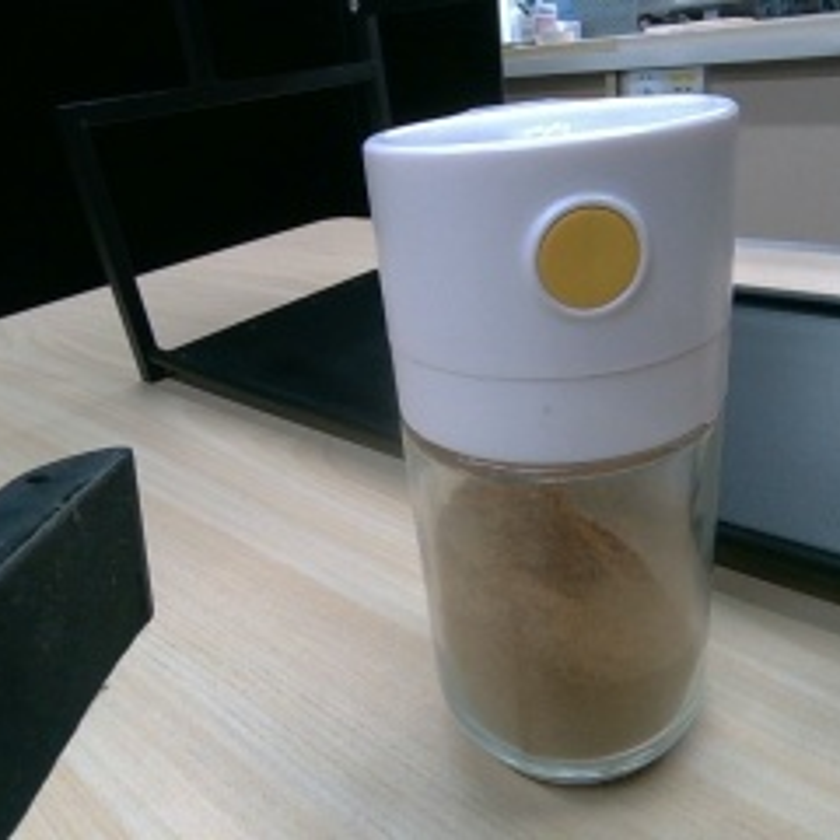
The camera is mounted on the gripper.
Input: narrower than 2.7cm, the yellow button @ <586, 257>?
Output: yes
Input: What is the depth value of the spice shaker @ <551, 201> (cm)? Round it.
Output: approximately 11cm
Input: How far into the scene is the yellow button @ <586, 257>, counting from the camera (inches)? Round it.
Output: approximately 4in
